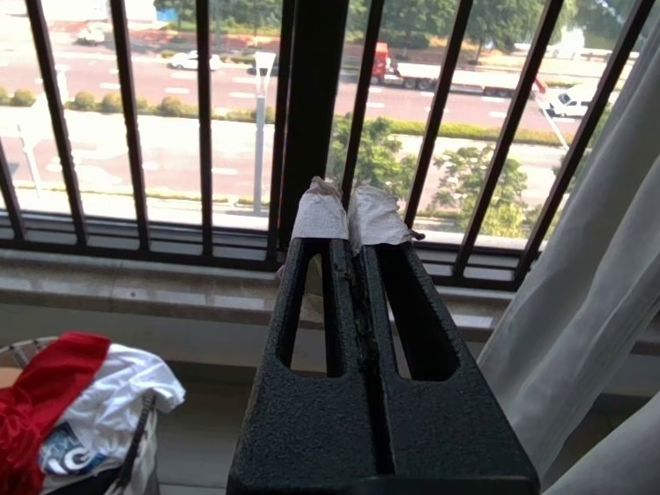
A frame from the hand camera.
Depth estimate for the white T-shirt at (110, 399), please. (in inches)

Approximately 33.8 inches.

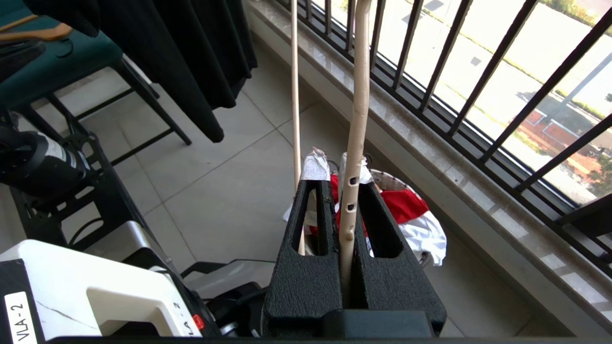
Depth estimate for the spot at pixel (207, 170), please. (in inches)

Approximately 55.5 inches.

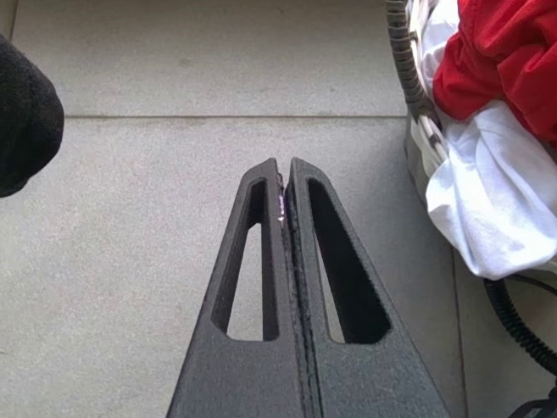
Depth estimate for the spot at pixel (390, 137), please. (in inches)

Approximately 29.3 inches.

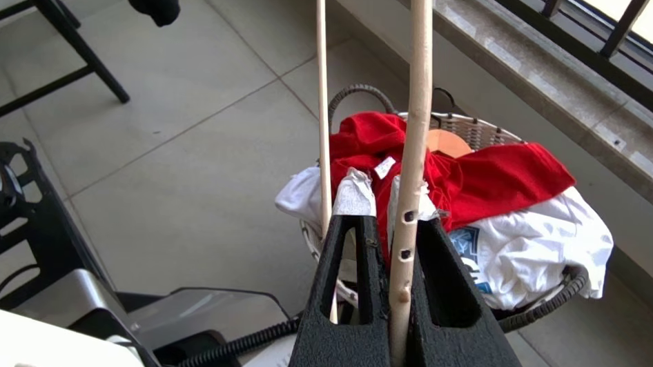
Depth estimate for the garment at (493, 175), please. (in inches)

Approximately 23.4 inches.

